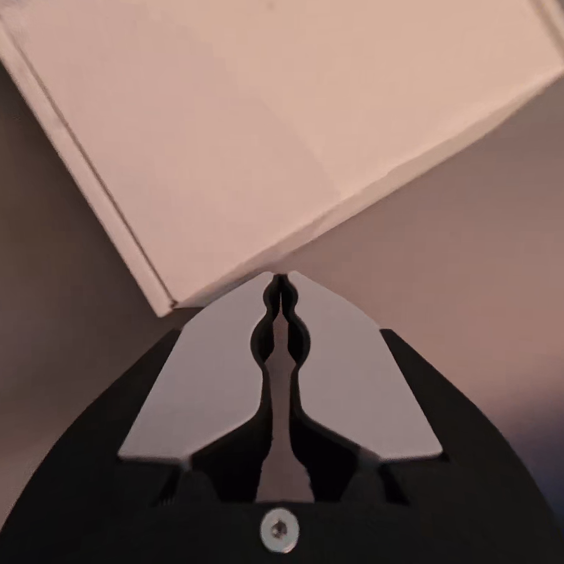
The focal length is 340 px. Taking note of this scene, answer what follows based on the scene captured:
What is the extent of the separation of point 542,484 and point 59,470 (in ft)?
0.660

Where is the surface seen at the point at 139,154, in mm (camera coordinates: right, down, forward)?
(-43, -38, 104)

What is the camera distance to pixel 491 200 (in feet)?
0.528

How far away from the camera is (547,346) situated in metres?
0.158

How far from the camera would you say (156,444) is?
2.57 inches

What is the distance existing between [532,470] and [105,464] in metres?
0.188

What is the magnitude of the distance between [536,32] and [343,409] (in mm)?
132

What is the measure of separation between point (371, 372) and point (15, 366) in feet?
0.534

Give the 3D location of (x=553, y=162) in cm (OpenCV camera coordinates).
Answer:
(12.9, -5.6, 16.2)

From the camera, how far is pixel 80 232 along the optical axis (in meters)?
0.157

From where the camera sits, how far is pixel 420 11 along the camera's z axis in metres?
0.109

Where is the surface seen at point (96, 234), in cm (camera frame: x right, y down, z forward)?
(-8.6, -2.1, 15.7)

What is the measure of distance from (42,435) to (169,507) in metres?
0.143

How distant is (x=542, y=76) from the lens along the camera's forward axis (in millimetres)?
110

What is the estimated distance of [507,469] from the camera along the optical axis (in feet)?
0.198

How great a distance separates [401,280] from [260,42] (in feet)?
0.361

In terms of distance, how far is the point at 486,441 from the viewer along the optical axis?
0.065m

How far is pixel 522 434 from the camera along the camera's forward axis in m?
0.156
